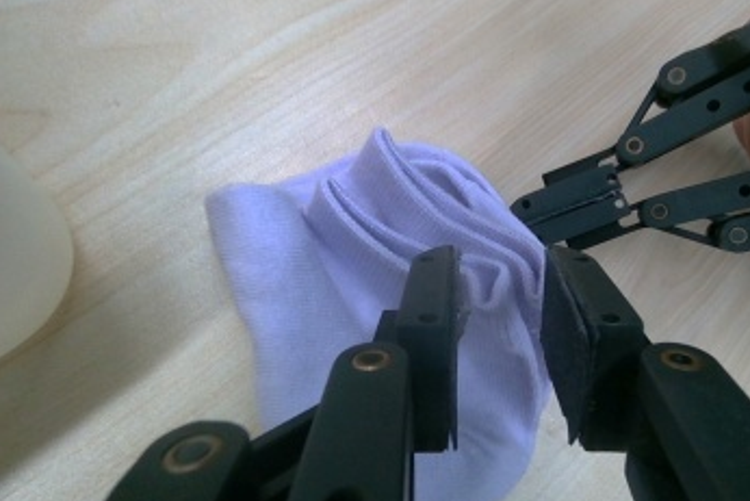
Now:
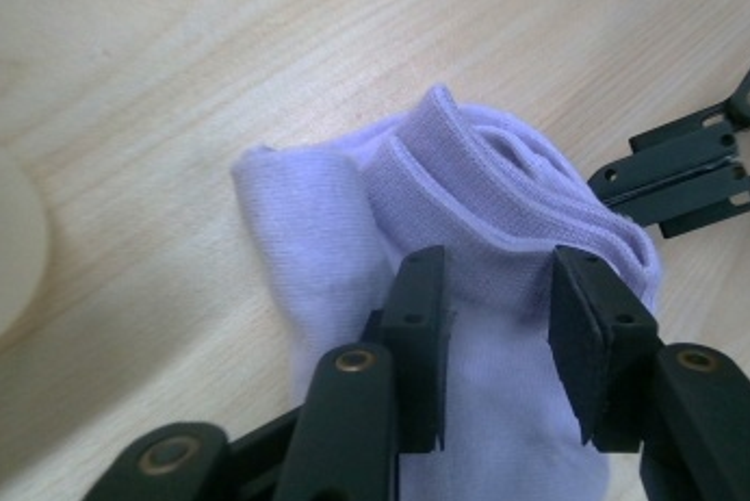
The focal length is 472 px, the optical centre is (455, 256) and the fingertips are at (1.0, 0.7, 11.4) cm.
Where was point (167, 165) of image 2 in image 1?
[167, 194]
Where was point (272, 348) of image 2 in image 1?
[252, 344]
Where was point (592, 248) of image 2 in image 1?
[502, 262]
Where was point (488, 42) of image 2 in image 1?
[435, 90]
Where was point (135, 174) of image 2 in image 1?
[141, 202]
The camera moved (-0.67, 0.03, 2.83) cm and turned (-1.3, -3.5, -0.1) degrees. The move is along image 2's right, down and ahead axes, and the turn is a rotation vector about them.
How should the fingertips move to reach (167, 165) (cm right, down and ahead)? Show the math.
Same point in image 1: (167, 194)
Lens distortion: small
With the camera's turn undone = (167, 194) rotated by (1.3, 3.5, 0.1) degrees = (204, 185)
Disparity in x = 204 - 167 = 37 px
Pixels from centre = 204 - 455 = -251 px
Depth = (focal length × move right - pixels from centre × move ahead) / disparity = (472 × (-0.67) - (-251) × 2.83) / 37 = (-316.24 - (-710.33)) / 37 = 394.09 / 37 = 10.7 cm
Right of the camera = (x - centre x) × depth / focal length = (167 - 455) × 10.7 / 472 = -6.5 cm
Down from the camera = (y - centre y) × depth / focal length = (165 - 256) × 10.7 / 472 = -2.1 cm
Offset = (right, down, depth) - fingertips = (-6.5, -2.1, 10.7) - (1.0, 0.7, 11.4) = (-7.5, -2.8, -0.7) cm
Between the fingers? no
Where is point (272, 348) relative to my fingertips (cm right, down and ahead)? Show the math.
Same point in image 1: (252, 344)
Lens distortion: small
With the camera's turn undone = (252, 344) rotated by (1.3, 3.5, 0.1) degrees = (286, 331)
Disparity in y = 331 - 348 = -17 px
Pixels from centre = 331 - 256 = 75 px
Depth = (focal length × move down - pixels from centre × move ahead) / disparity = (472 × 0.03 - 75 × 2.83) / (-17) = (14.16 - 212.25) / (-17) = -198.09 / (-17) = 11.7 cm
Right of the camera = (x - centre x) × depth / focal length = (272 - 455) × 11.7 / 472 = -4.5 cm
Down from the camera = (y - centre y) × depth / focal length = (348 - 256) × 11.7 / 472 = 2.3 cm
Offset = (right, down, depth) - fingertips = (-4.5, 2.3, 11.7) - (1.0, 0.7, 11.4) = (-5.5, 1.6, 0.3) cm
Between the fingers? no
